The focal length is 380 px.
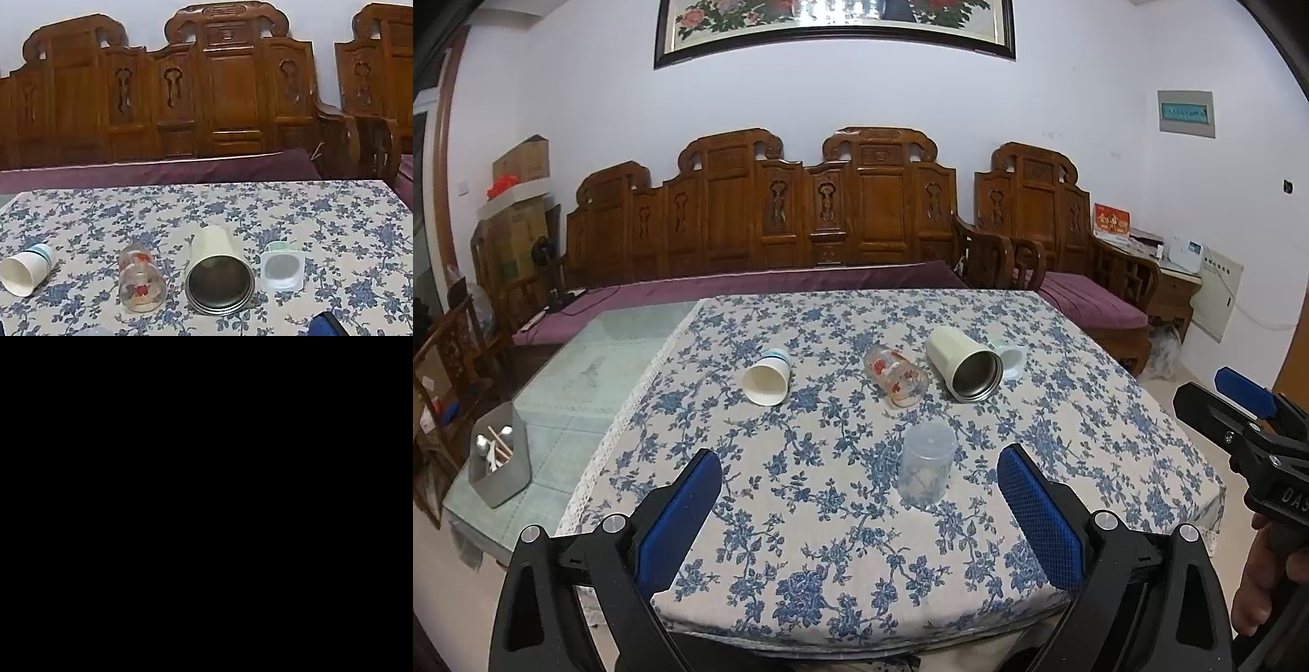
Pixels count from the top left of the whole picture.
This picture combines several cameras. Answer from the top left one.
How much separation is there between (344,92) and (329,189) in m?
0.802

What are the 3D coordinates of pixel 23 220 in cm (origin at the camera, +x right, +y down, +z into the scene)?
(-42.7, 11.7, 79.8)

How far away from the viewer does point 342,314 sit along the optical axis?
1.481 ft

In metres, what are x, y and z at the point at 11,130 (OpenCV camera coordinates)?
(-0.954, -0.206, 1.679)

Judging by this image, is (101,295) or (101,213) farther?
(101,213)

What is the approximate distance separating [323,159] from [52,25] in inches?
52.61

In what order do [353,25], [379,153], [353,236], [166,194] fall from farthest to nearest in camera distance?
[353,25], [379,153], [166,194], [353,236]

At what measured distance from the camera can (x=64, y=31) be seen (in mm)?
1591

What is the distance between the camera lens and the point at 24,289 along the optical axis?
1.707ft

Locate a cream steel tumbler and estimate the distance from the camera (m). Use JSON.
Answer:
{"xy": [219, 274], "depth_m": 0.488}

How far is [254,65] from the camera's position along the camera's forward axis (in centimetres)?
153.4

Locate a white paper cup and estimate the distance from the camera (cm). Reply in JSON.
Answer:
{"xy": [27, 270], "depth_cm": 50.6}

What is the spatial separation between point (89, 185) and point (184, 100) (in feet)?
1.769

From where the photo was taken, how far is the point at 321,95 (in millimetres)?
1581

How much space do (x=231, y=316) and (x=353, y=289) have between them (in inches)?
7.43

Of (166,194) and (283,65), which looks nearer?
(166,194)

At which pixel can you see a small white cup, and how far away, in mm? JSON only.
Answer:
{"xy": [281, 268], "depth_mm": 508}

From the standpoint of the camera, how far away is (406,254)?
57.4 centimetres

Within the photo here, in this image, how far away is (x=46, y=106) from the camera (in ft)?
5.409

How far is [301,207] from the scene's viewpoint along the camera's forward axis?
78.2cm
